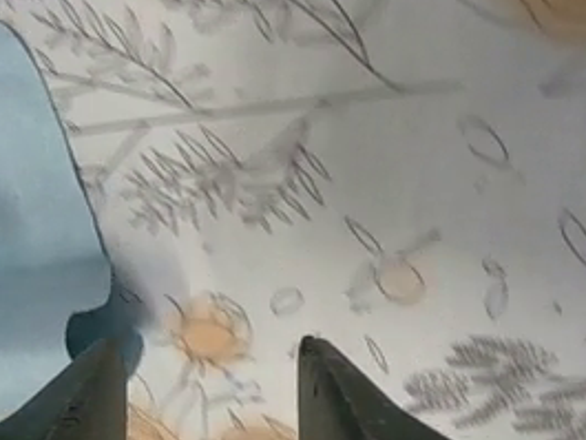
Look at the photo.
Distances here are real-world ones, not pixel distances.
the spot at (237, 259)–the spot at (584, 200) distance: 7.0 cm
the spot at (540, 346)–the spot at (233, 122) distance: 7.3 cm
the spot at (385, 434)–the spot at (357, 383) distance: 2.1 cm
range to the spot at (436, 352): 17.8 cm
